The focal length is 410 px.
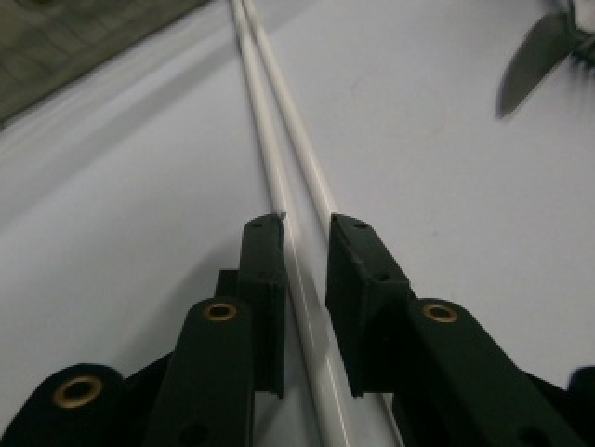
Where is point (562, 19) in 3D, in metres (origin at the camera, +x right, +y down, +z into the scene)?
(0.141, -0.109, 0.225)

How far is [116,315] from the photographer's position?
4.13 inches

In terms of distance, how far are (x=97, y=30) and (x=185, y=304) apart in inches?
3.94

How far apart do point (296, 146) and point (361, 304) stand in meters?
0.084

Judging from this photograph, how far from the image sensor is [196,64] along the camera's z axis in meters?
0.158

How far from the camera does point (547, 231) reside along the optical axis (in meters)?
0.149

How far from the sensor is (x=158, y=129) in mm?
139

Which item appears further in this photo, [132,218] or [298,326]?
[132,218]

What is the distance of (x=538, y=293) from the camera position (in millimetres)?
135

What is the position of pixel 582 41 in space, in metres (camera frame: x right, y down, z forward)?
(0.141, -0.090, 0.210)

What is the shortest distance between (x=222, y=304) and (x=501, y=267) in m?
0.105

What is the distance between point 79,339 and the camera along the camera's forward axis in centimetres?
10.0

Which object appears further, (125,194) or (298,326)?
(125,194)

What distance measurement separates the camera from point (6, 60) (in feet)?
0.371

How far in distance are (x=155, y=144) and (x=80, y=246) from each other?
0.142 ft

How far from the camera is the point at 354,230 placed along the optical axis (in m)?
0.091

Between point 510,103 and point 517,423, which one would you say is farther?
point 510,103
